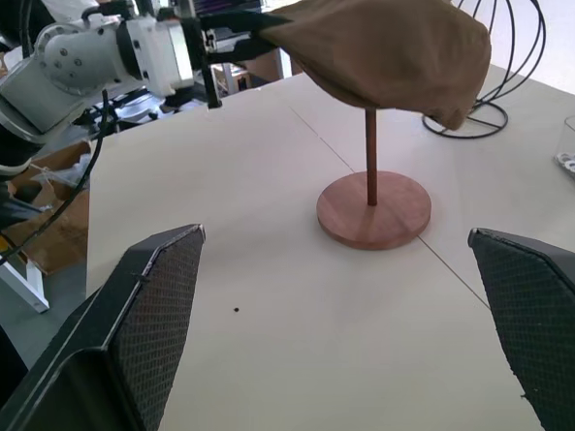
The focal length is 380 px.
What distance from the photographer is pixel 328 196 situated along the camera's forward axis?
1.728 ft

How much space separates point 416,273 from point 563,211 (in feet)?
0.66

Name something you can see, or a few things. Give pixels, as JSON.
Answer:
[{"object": "black wire stand", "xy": [542, 31]}]

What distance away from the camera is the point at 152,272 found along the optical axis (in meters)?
0.07

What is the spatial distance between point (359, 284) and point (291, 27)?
0.26 meters

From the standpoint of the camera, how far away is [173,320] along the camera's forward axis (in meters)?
0.08

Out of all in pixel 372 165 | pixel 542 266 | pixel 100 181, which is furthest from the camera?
pixel 100 181

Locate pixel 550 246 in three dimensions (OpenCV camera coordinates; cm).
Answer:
(5.5, 0.6, 7.9)

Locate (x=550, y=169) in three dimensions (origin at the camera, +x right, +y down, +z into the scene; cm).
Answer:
(35.2, -6.2, 51.2)

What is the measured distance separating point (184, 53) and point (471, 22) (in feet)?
0.79

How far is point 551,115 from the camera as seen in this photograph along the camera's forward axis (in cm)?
60.9

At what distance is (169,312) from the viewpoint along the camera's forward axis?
7.7 cm

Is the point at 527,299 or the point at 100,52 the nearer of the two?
the point at 527,299

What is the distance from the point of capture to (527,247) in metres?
0.08

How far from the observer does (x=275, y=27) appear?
0.31 meters

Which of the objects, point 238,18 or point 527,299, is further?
point 238,18

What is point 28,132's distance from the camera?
1.081 ft
